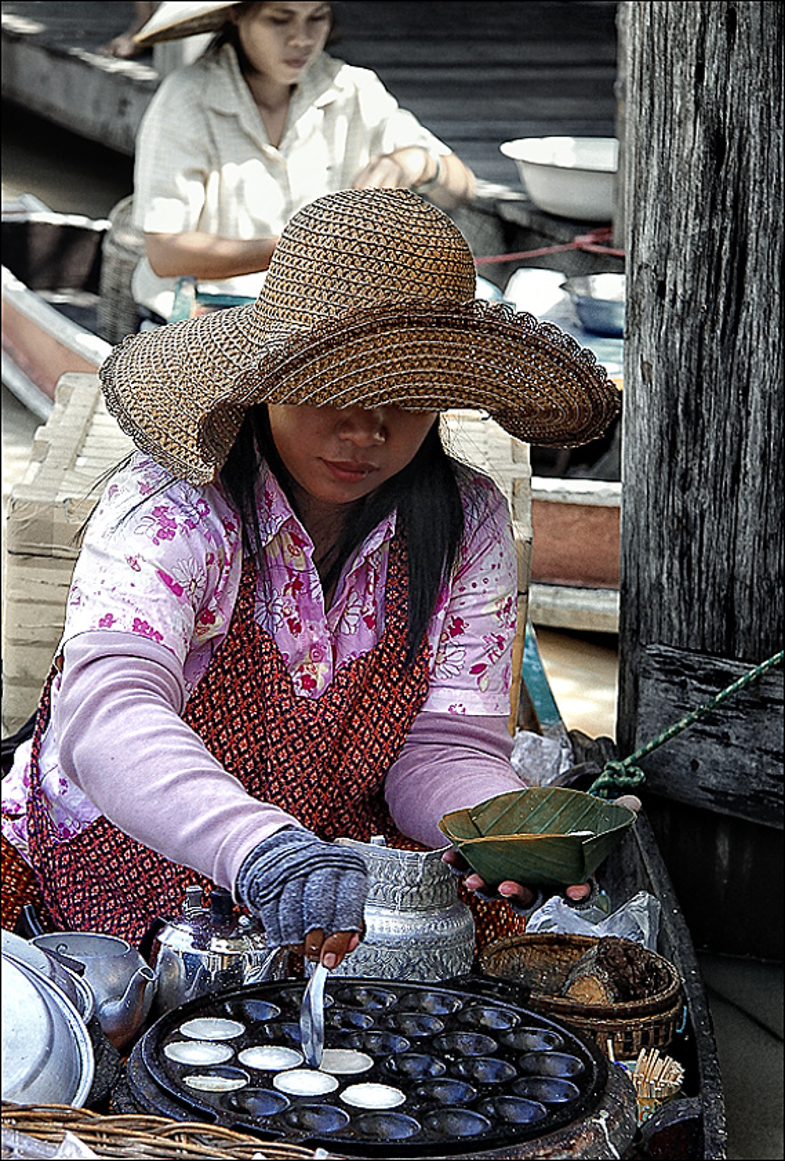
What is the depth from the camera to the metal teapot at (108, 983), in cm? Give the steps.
Opposite edges: (39, 935), (127, 1048)
Real size parallel to the image plane: about 11.8 cm
Size in pixels = sqrt((127 - 39)^2 + (1048 - 935)^2) = 143 px
Focal length: about 3530 px
Distance from the camera = focal length * real size / size in pixels = 3530 * 11.8 / 143 = 291.3 cm
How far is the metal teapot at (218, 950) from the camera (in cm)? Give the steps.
Opposite edges: (149, 955), (288, 955)
Real size parallel to the image plane: about 11.5 cm
Size in pixels = 288 - 149 = 139 px
Distance from the camera = focal length * real size / size in pixels = 3530 * 11.5 / 139 = 292.1 cm
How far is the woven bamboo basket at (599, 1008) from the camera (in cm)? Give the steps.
Opposite edges: (491, 944), (668, 1050)
Real size parallel to the image plane: about 17.6 cm
Size in pixels = sqrt((668 - 491)^2 + (1050 - 944)^2) = 206 px
Distance from the camera = focal length * real size / size in pixels = 3530 * 17.6 / 206 = 301.6 cm
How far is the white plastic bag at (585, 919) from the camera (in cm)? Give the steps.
Opposite edges: (531, 915), (658, 934)
Real size parallel to the image plane: about 12.1 cm
Size in pixels = sqrt((658 - 531)^2 + (934 - 915)^2) = 128 px
Distance from the camera = focal length * real size / size in pixels = 3530 * 12.1 / 128 = 333.7 cm
